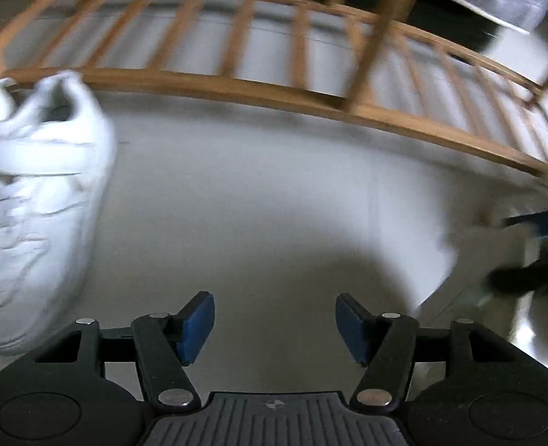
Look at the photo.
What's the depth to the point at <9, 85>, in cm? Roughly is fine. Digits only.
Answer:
30
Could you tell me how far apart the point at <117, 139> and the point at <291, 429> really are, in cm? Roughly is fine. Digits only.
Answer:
31
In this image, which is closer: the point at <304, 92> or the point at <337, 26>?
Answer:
point at <304, 92>
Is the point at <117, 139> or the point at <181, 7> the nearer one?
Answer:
point at <117, 139>
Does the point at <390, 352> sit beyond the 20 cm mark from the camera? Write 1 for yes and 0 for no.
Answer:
0
